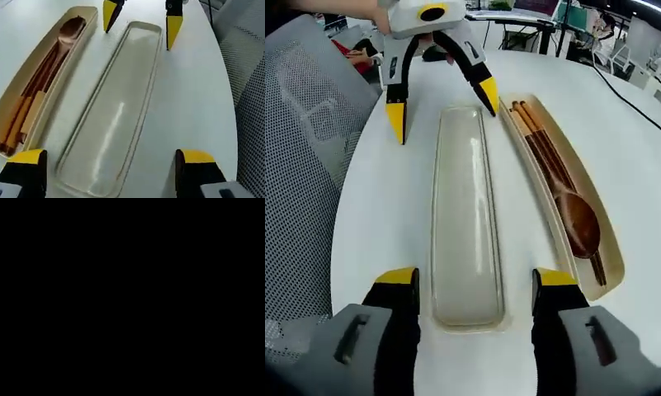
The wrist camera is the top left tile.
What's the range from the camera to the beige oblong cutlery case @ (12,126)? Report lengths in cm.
11.8
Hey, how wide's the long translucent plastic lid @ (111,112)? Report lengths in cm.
5.5
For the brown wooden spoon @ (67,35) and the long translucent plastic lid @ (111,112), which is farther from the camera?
brown wooden spoon
